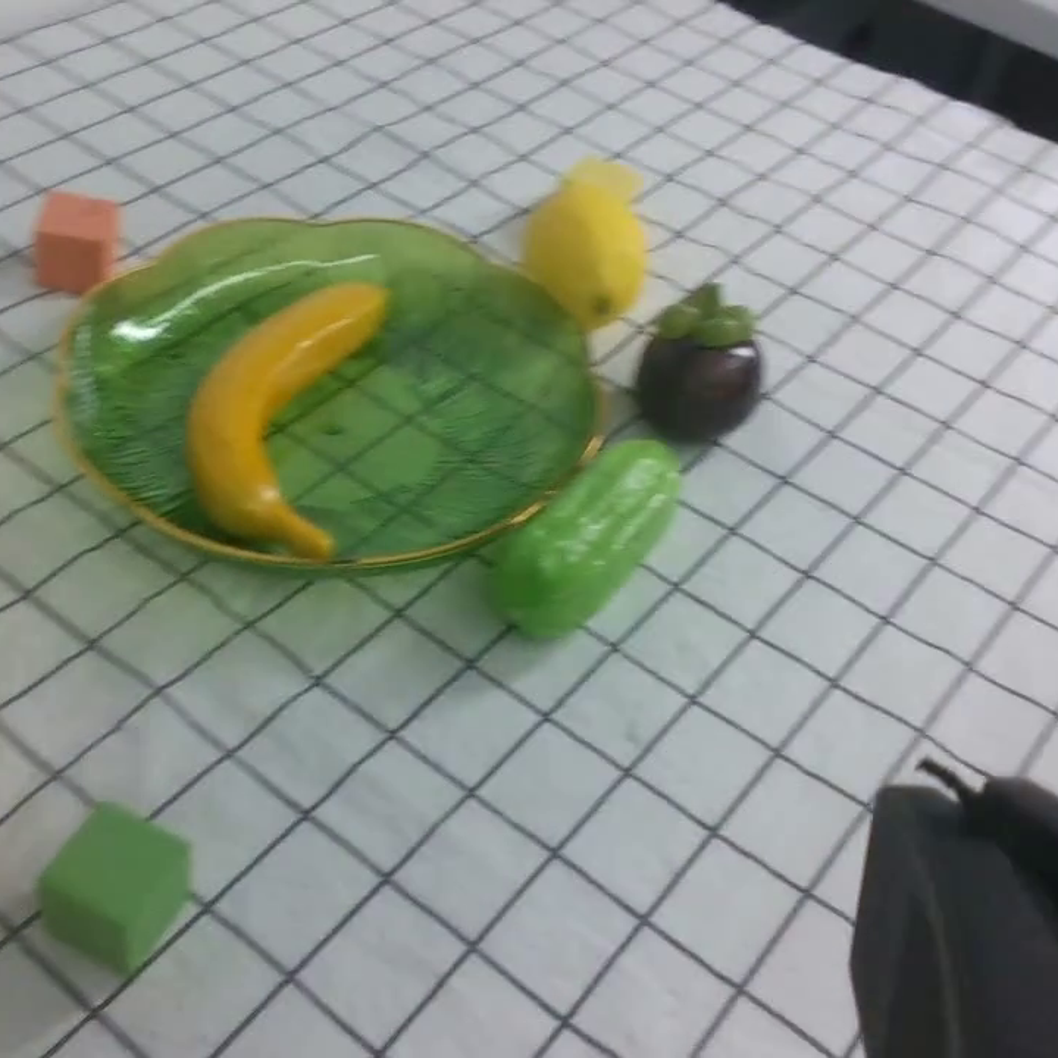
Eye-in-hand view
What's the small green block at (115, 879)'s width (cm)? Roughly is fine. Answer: 4 cm
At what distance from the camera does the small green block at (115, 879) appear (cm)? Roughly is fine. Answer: 42 cm
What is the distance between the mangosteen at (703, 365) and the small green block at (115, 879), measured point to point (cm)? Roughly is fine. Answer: 35 cm
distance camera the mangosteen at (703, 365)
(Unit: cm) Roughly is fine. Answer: 62 cm
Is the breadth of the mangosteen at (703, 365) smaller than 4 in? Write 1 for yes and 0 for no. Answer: 1
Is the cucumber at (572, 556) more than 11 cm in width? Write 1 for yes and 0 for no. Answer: 0
